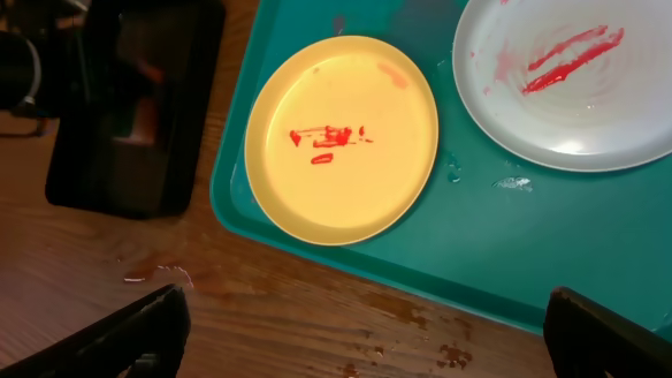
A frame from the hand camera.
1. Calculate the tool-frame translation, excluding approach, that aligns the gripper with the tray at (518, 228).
11.5 cm to the right, then 8.7 cm down
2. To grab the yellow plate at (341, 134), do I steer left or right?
left
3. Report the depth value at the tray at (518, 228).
28.2 cm
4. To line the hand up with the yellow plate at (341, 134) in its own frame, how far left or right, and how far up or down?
2.4 cm to the left, then 4.4 cm down
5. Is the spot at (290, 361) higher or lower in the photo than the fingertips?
lower
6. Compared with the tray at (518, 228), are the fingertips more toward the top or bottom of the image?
bottom
